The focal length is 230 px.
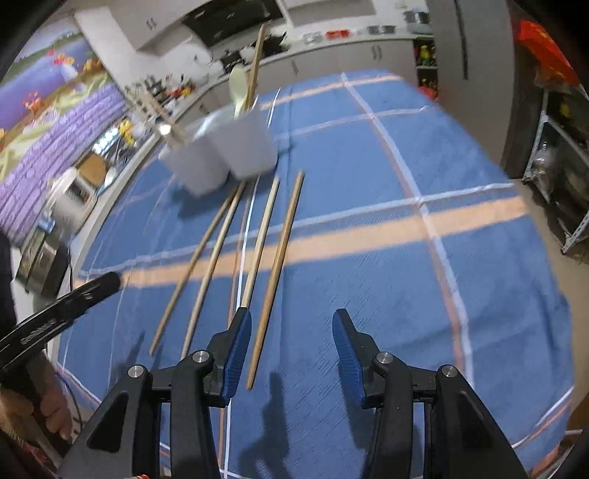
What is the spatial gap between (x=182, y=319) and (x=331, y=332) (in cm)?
15.6

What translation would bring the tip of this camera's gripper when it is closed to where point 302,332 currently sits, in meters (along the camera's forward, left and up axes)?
(0.038, -0.007, -0.023)

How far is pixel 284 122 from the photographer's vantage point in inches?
14.52

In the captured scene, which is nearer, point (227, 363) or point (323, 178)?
point (227, 363)

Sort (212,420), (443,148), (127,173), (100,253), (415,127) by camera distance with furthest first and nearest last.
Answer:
(127,173) → (100,253) → (415,127) → (443,148) → (212,420)

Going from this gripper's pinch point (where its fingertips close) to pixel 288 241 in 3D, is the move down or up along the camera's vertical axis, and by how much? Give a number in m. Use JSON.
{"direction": "up", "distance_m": 0.050}

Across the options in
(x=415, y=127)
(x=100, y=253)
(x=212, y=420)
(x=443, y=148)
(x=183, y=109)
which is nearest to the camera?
(x=212, y=420)

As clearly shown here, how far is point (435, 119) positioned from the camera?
0.811 feet

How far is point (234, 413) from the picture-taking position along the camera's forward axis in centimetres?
14.5

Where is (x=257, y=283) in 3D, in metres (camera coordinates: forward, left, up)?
(0.205, 0.031, -0.026)

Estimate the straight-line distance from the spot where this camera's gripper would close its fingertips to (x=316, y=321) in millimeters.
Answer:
45

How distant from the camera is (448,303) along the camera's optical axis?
0.14 metres

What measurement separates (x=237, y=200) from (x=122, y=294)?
233mm

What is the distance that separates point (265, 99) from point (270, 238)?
1.587 ft

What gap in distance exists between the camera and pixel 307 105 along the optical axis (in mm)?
386

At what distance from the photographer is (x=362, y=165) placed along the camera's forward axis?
0.788ft

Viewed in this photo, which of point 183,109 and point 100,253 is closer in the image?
point 100,253

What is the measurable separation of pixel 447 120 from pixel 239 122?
30.6 centimetres

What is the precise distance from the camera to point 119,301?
0.27 metres

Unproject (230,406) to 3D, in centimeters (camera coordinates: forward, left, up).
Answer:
(15.0, 5.0, -12.3)

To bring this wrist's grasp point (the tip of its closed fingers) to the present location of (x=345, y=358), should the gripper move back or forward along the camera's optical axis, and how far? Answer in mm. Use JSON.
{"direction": "back", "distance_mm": 42}

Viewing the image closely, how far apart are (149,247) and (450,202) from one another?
404mm

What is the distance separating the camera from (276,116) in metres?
0.40

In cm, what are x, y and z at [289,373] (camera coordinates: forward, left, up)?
(15.3, 0.1, -8.9)

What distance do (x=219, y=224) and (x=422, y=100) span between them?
1.335 feet

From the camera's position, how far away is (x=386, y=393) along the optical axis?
0.06 meters

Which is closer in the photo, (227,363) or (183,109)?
(227,363)
